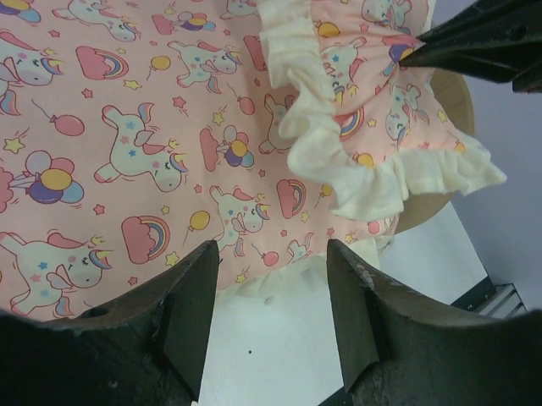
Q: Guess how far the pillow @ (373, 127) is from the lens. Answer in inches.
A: 8.4 inches
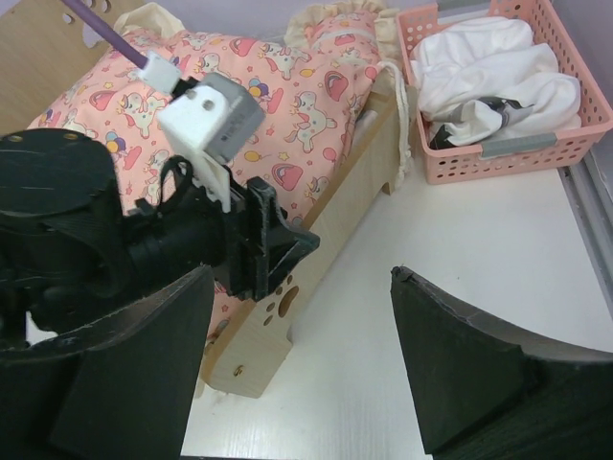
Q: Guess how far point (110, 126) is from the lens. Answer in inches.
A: 17.0 inches
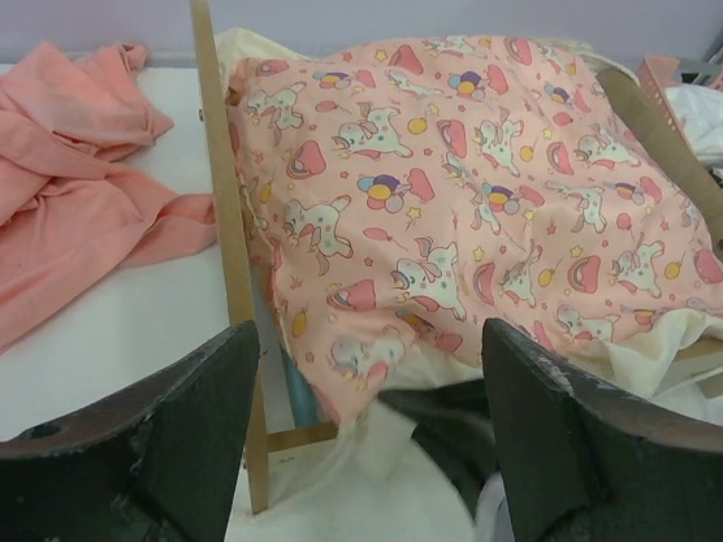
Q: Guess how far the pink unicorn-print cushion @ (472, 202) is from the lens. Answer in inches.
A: 13.9 inches
